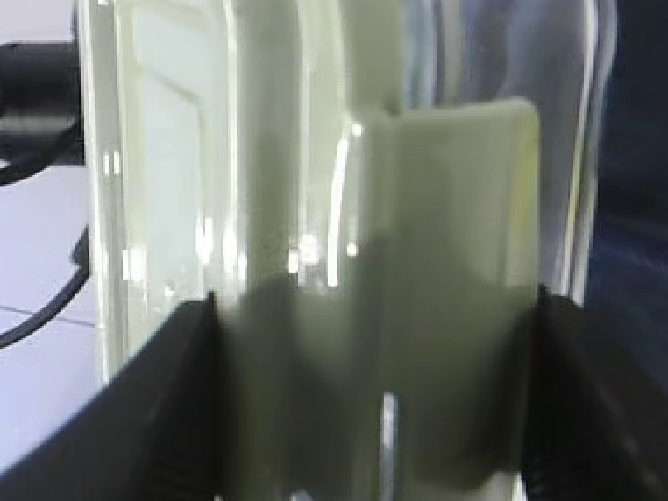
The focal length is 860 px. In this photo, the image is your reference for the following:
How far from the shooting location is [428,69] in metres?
0.088

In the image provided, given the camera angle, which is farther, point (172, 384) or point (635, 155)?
point (635, 155)

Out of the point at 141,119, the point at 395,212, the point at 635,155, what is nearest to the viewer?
the point at 395,212

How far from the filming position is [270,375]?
0.101 meters

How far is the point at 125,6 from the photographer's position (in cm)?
12.9

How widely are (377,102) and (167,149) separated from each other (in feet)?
0.164

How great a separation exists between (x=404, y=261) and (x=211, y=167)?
0.031 m

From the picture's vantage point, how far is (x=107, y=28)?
0.447 ft

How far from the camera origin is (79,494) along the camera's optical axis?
7.5 centimetres

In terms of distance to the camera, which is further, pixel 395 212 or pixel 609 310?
pixel 609 310

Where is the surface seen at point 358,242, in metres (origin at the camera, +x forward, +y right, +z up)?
(0.087, 0.002, 0.001)

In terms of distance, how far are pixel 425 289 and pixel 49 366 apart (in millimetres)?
1105

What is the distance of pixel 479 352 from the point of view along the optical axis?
98mm

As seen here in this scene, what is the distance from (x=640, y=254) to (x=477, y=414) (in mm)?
179

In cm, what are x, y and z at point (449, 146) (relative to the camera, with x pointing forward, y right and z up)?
(8.7, 1.2, 1.1)

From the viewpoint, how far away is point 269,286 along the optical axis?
98 millimetres

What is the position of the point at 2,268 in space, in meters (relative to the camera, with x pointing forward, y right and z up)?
(1.054, -0.391, -0.020)

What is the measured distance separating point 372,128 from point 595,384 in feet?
0.116

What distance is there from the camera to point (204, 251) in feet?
0.377

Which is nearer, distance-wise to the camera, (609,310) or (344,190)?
(344,190)

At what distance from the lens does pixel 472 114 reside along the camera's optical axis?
88 millimetres

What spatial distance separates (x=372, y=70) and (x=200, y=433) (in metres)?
0.044

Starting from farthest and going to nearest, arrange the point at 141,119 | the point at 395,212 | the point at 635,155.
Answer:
the point at 635,155 > the point at 141,119 > the point at 395,212
